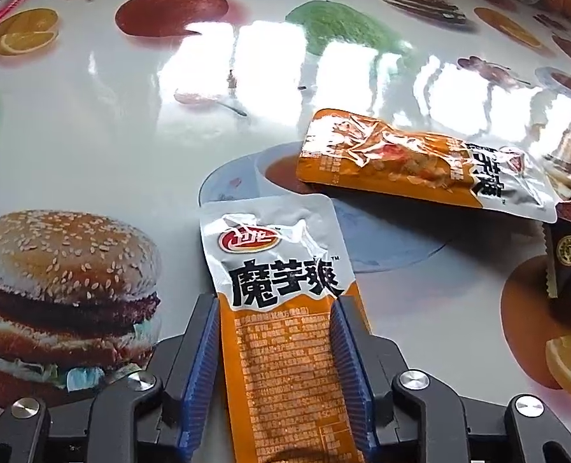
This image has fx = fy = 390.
> Distance, the printed tablecloth at pixel (72, 112) to the orange konjac pouch at pixel (291, 353)?
[1] 74 mm [2] 160 mm
2
> Compute the depth of the orange konjac pouch at pixel (291, 353) in camera coordinates.
[1] 121 mm [2] 29 mm [3] 59 mm
1
> If I'm looking through this camera, how far away is the printed tablecloth at pixel (72, 112)?
[1] 48 mm [2] 334 mm [3] 91 mm [4] 174 mm
4
> Distance of pixel (163, 391) from the lens?
[1] 77 mm [2] 156 mm
1
> Is pixel (232, 291) at a shallower depth than pixel (32, 116)?
[1] No [2] Yes
2
